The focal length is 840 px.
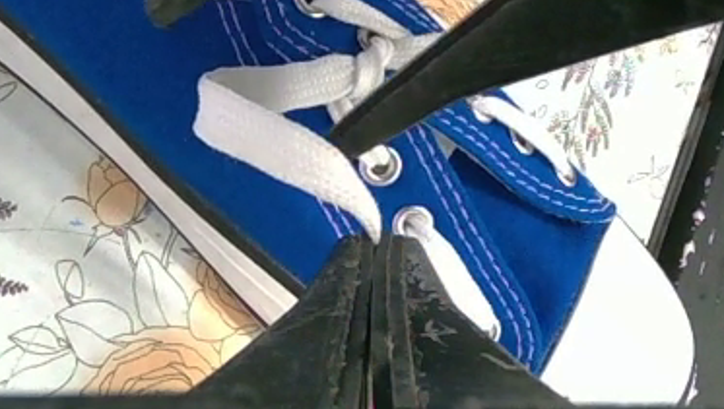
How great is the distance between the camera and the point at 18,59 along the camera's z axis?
0.196 metres

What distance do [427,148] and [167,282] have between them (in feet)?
0.246

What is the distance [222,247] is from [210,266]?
0.065 feet

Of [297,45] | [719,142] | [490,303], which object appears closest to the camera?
[297,45]

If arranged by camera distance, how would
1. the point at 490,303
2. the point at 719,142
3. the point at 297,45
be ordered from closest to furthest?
the point at 297,45 < the point at 490,303 < the point at 719,142

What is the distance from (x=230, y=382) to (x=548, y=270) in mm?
146

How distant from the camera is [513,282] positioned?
0.207 metres

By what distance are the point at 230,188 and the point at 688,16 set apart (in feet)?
0.396

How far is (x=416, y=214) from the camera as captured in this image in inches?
7.72

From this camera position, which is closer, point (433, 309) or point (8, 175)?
point (433, 309)

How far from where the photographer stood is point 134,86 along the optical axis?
0.609 ft

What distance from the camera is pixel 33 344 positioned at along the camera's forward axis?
199 mm

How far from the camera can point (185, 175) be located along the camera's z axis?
7.66 inches

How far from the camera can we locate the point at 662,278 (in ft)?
0.773

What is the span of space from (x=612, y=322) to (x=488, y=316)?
43 millimetres

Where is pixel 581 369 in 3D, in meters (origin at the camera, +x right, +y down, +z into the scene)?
(0.057, 0.042, 0.217)

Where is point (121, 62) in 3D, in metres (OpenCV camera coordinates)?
(-0.052, -0.031, 0.183)

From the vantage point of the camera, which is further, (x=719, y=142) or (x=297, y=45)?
(x=719, y=142)

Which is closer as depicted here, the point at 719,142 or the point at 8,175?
the point at 8,175

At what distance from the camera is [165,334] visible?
0.697ft

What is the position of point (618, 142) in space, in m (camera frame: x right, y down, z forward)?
(0.093, -0.022, 0.296)

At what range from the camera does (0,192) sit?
20.3 centimetres

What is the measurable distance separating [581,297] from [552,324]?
14 mm
